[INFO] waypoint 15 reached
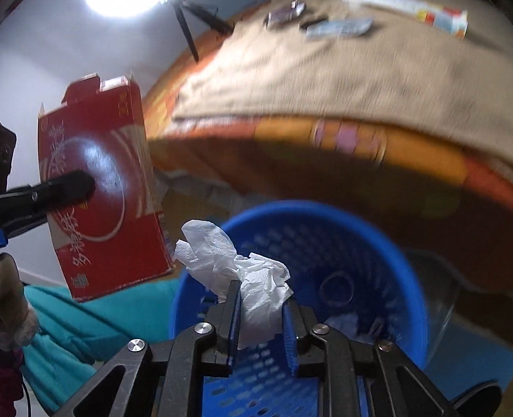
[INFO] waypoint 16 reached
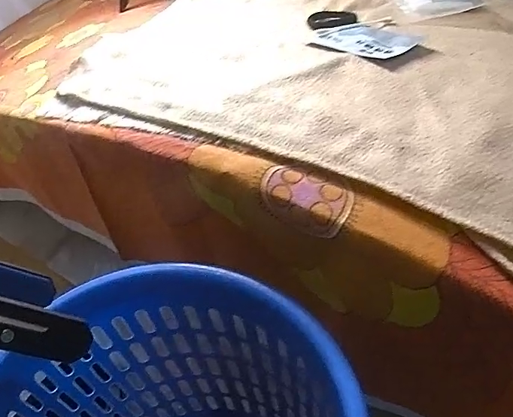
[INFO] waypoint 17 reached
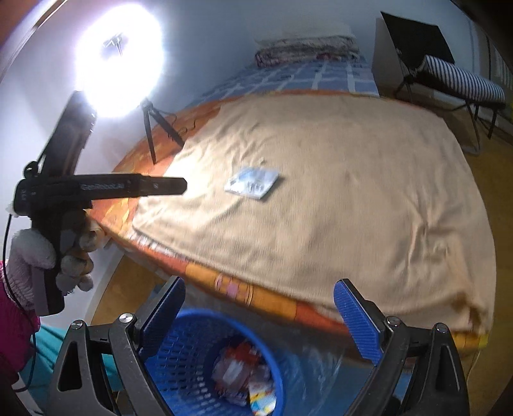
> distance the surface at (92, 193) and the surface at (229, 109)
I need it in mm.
533
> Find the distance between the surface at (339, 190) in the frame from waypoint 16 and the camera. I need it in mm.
240
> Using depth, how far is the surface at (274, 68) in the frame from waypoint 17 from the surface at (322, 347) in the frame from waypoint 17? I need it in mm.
1462
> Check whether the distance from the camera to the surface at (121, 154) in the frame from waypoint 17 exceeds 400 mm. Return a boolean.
true
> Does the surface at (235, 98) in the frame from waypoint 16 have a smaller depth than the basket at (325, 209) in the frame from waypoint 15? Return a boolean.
false
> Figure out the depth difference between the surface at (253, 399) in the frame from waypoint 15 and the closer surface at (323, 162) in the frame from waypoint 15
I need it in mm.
57
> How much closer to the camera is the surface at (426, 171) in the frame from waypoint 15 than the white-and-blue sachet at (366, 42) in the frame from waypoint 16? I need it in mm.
244
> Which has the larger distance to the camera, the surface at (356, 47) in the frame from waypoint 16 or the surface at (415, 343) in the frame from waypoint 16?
surface at (356, 47) in the frame from waypoint 16
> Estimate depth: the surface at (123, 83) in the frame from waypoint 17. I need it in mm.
301
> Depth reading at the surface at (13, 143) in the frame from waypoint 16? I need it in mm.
466
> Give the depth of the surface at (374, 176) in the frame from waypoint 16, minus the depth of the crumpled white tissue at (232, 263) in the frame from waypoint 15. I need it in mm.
121
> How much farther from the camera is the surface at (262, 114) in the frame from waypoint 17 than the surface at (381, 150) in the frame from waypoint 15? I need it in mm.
342
